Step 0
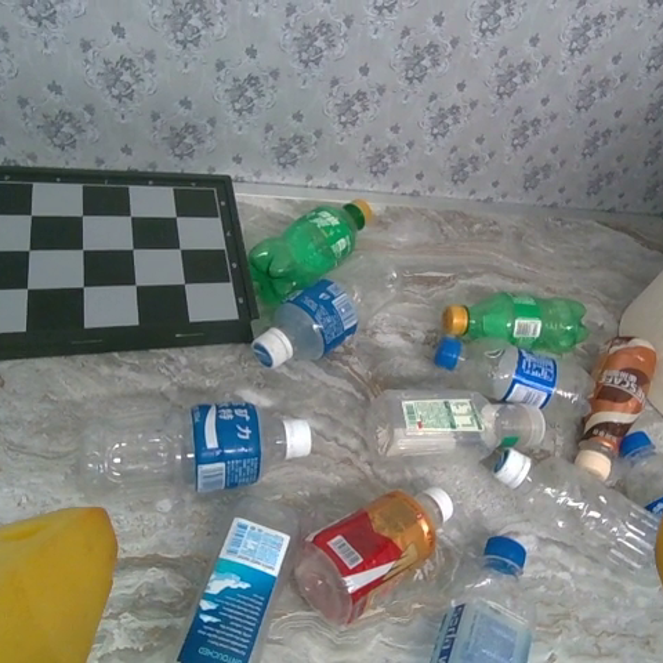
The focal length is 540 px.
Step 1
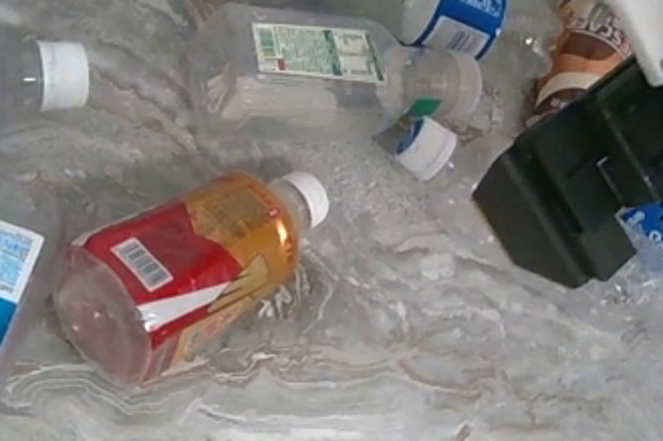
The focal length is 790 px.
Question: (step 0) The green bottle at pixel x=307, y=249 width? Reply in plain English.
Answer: 2.4 inches

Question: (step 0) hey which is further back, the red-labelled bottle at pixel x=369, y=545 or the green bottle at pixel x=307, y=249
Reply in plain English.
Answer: Looks like the green bottle.

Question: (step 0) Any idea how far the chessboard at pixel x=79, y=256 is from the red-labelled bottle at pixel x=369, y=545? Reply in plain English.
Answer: 13.2 inches

